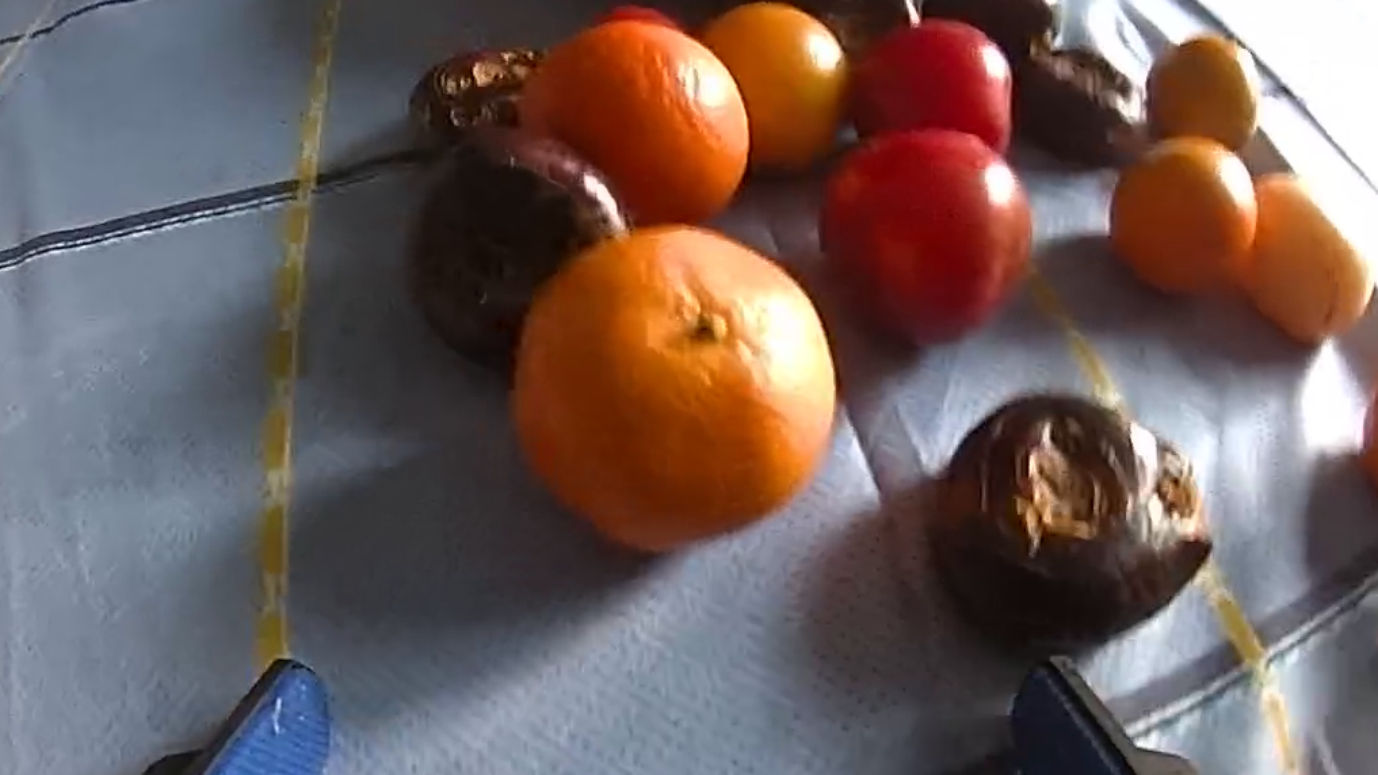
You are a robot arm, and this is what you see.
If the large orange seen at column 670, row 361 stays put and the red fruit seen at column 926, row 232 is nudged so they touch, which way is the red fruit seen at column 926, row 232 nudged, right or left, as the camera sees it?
left
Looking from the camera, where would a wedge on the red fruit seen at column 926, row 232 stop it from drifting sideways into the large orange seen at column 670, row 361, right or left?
left
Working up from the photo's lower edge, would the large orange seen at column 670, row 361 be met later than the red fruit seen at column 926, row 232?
no
